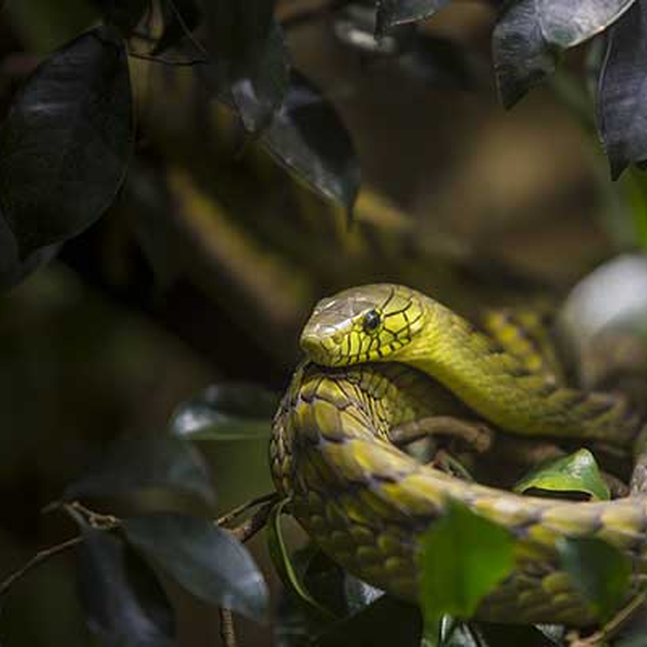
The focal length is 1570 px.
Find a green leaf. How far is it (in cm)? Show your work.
Position in the image: (67, 141)
Opposite edges: (26, 256), (105, 28)
Span in pixels = √((105 − 26)² + (256 − 28)²) = 241 px
True span ≈ 8.0 cm
Distance from the camera = focal length × true span ÷ span in pixels = 1570 × 8.0 ÷ 241 = 52.1 cm
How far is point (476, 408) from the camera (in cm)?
64.8
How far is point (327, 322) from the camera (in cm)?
57.1
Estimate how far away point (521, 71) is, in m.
0.503
